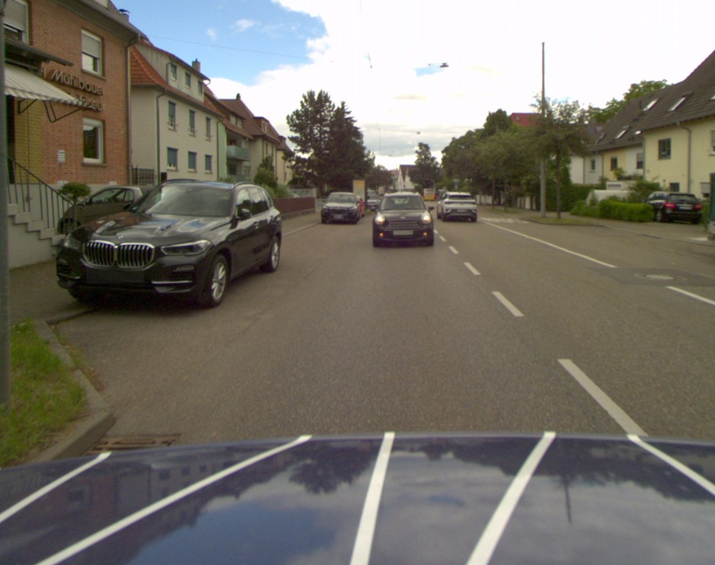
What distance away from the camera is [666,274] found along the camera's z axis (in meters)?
9.79

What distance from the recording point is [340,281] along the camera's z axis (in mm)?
9250

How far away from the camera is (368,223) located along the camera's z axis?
25073 mm

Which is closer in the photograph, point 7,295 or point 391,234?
point 7,295

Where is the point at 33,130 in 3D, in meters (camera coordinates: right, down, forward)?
(-7.51, -3.56, 11.13)

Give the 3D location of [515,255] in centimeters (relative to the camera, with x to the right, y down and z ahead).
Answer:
(417, -70, 1226)

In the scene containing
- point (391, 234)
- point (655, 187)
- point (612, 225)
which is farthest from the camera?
point (655, 187)

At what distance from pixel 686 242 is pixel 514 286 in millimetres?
11255

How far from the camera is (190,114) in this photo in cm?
3137

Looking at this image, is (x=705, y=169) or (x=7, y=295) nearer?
(x=7, y=295)

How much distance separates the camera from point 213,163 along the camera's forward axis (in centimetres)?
3664

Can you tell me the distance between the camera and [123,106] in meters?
18.6

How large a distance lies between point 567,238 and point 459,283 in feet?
34.9

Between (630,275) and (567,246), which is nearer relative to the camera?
(630,275)

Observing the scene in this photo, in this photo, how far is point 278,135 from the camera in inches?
2733

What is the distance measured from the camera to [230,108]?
46.4 metres

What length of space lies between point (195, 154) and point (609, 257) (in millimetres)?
28747

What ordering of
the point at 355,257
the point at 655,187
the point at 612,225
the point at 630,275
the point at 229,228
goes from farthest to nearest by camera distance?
the point at 655,187 → the point at 612,225 → the point at 355,257 → the point at 630,275 → the point at 229,228

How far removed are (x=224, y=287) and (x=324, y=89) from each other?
47007 millimetres

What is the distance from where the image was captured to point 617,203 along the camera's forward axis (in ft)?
81.6

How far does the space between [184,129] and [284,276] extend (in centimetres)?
2477

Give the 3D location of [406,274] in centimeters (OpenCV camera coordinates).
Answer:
(104, -20, 997)

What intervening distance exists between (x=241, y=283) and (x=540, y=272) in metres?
6.06
